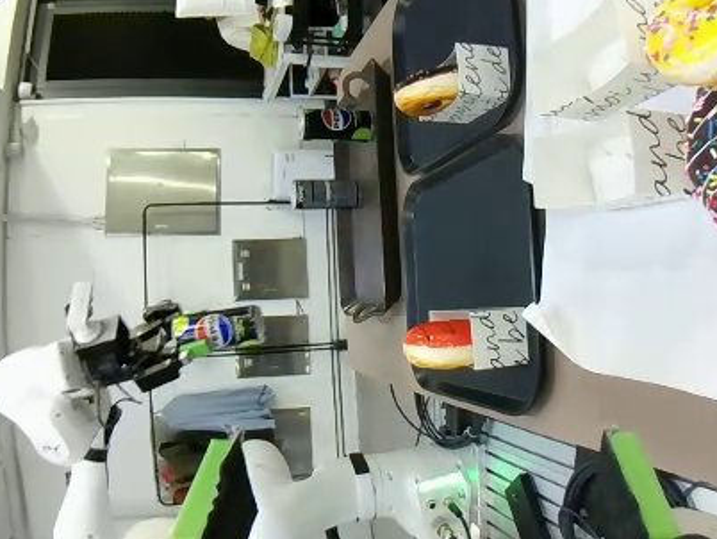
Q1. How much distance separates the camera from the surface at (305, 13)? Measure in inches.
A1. 96.1 inches

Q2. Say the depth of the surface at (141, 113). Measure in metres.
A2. 4.058 metres

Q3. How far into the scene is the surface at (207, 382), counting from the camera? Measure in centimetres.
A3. 420.2 centimetres

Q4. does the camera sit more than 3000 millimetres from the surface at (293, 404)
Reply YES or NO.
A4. YES

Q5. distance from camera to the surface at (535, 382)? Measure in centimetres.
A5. 54.5 centimetres

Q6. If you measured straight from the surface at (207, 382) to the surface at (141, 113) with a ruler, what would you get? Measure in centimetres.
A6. 184.2 centimetres

